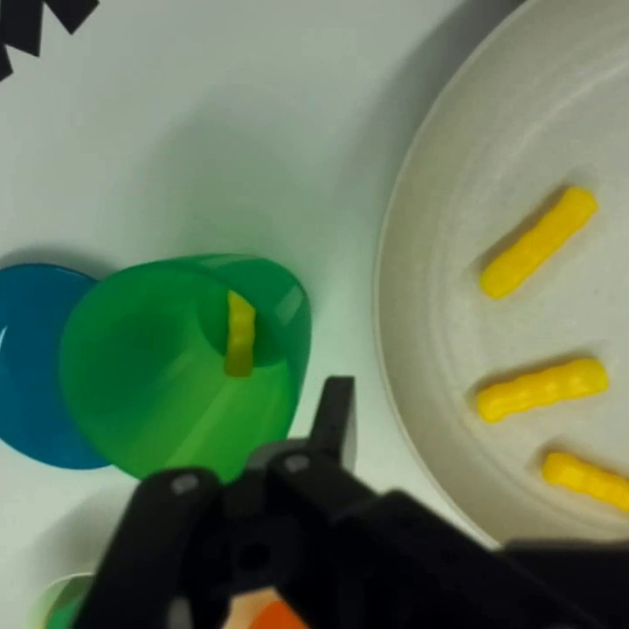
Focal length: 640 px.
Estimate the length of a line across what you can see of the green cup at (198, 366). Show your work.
Real span ≈ 7.9 cm
Edges: (60, 359), (304, 372)
Span in the image = √((304 - 60)² + (372 - 359)²) = 244 px
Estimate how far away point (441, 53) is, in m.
0.24
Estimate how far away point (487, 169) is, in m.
0.24
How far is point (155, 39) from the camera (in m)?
0.25
